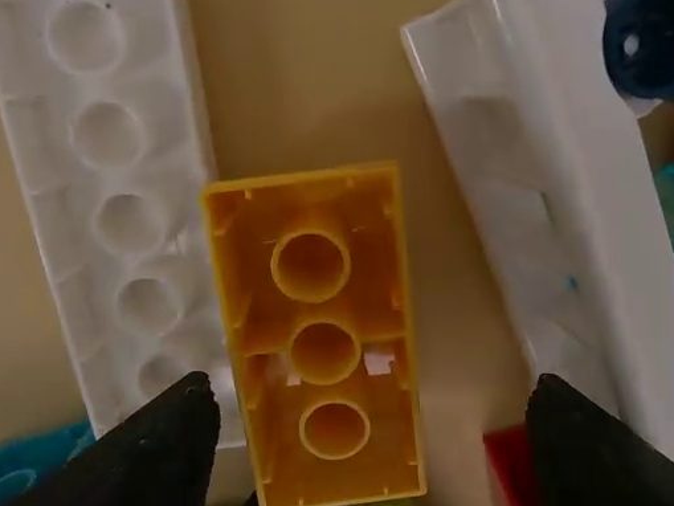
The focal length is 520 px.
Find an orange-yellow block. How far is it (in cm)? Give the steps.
Location: (309, 244)
Edge pixels: (229, 350), (412, 327)
Size in pixels = sqrt((412 - 229)**2 + (350 - 327)**2) = 184 px
Physical size ~ 3.2 cm
Depth = focal length * physical size / size in pixels = 520 * 3.2 / 184 = 9.0 cm
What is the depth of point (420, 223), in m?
0.109
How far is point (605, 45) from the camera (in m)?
0.068
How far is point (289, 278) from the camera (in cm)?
8.7
